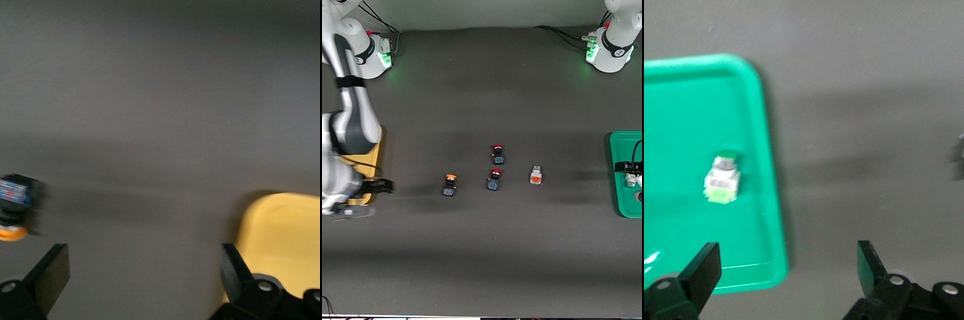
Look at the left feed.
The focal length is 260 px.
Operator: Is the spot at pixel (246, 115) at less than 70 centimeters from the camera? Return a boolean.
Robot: true
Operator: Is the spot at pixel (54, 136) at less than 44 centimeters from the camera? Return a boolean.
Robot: true
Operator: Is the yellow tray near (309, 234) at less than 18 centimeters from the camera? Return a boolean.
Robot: false
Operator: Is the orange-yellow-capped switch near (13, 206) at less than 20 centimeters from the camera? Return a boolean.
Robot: false
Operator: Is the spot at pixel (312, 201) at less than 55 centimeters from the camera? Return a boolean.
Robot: true
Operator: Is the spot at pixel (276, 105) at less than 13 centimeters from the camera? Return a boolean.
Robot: false
